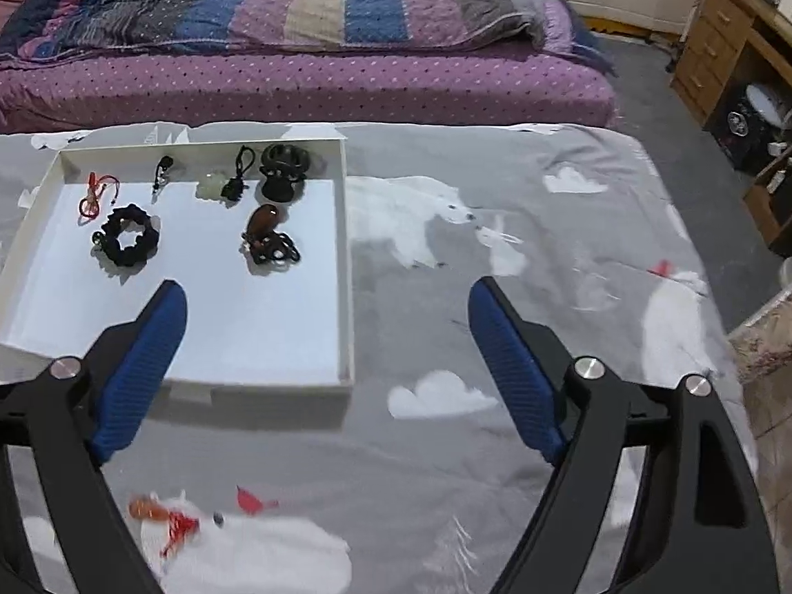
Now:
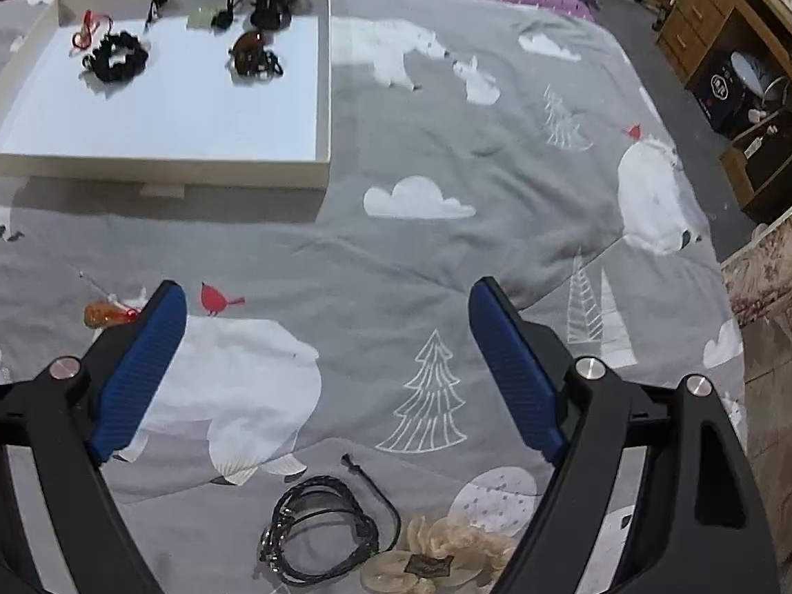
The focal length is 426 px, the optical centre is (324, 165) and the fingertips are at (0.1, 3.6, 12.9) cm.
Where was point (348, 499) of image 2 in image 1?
out of view
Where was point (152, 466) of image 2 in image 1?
out of view
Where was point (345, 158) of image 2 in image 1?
[369, 359]
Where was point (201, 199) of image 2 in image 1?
[228, 406]
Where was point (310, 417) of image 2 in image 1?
out of view
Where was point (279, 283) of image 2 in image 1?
[310, 486]
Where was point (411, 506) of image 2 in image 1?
out of view
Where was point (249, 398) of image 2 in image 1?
[287, 582]
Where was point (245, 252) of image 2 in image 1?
[276, 459]
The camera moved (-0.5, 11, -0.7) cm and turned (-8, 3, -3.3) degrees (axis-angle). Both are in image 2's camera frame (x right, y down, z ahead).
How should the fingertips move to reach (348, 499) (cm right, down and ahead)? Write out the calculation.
In image 1: out of view, so can't triangulate
Estimated depth: about 18.4 cm
Right of the camera: about 1.3 cm
Down from the camera: about 18.7 cm
From the fingertips = (right, down, depth) - fingertips = (1.3, 18.7, 18.4) - (0.1, 3.6, 12.9) = (1.2, 15.1, 5.5) cm
Would the fingertips close on that exact spot? no
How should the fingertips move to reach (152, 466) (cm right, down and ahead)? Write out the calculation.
In image 1: out of view, so can't triangulate
Estimated depth: about 18.9 cm
Right of the camera: about -10.2 cm
Down from the camera: about 17.8 cm
From the fingertips = (right, down, depth) - fingertips = (-10.2, 17.8, 18.9) - (0.1, 3.6, 12.9) = (-10.3, 14.2, 6.0) cm
Would the fingertips close on that exact spot? no
